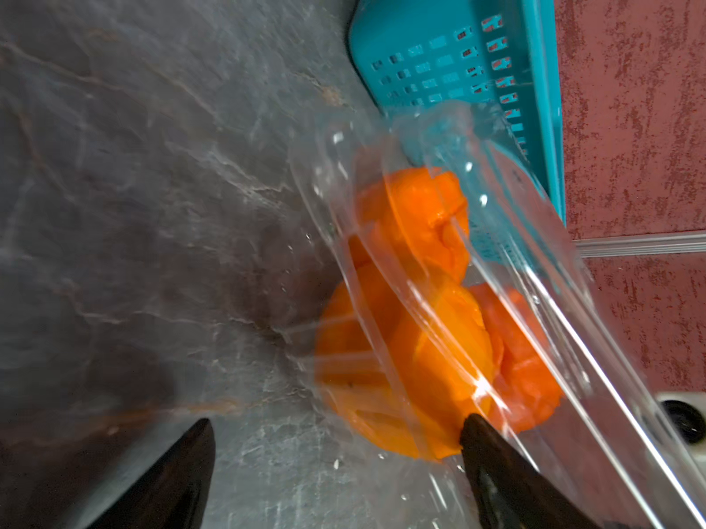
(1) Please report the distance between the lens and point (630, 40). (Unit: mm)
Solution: 426
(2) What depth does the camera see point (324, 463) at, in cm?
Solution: 16.4
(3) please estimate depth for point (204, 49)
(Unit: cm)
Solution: 11.7
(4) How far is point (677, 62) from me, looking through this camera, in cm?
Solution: 43.3
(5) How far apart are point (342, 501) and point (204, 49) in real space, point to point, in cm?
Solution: 22.7
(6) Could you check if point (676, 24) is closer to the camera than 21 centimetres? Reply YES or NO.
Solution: NO.
